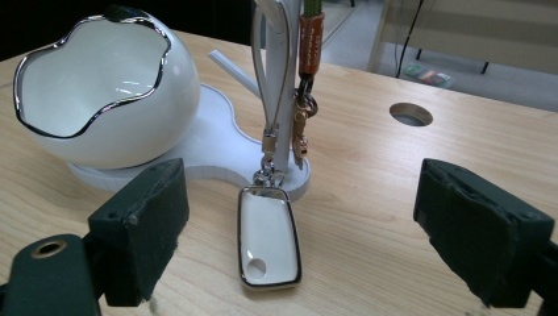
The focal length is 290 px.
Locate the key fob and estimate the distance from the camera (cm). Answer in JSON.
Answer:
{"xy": [269, 240], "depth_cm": 18.8}

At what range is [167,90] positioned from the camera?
19.8 centimetres

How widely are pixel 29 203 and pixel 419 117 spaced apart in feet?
1.323

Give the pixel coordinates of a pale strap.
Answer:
(259, 50)

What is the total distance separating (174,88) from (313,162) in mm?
140

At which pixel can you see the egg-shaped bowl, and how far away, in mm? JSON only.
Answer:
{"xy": [105, 86], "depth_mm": 267}

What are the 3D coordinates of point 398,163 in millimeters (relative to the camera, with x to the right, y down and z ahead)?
(115, 6, 275)

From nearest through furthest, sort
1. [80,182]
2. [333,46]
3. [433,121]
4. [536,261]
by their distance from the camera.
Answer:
[536,261], [80,182], [433,121], [333,46]

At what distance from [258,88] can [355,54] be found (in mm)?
1972

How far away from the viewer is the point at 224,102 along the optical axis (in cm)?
32.3

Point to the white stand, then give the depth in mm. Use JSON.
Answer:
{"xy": [217, 154], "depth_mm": 258}

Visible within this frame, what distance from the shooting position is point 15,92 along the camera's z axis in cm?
21.1

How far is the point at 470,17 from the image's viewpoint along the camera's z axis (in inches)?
44.65

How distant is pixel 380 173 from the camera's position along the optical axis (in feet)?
0.872

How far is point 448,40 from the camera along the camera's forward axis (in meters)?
1.212

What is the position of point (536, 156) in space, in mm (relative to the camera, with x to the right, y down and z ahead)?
(263, -2, 290)

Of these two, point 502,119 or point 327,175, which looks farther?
point 502,119

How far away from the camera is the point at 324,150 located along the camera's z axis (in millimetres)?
286

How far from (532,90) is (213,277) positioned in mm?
2212

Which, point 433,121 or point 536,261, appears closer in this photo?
point 536,261

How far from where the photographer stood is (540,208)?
24.0 cm
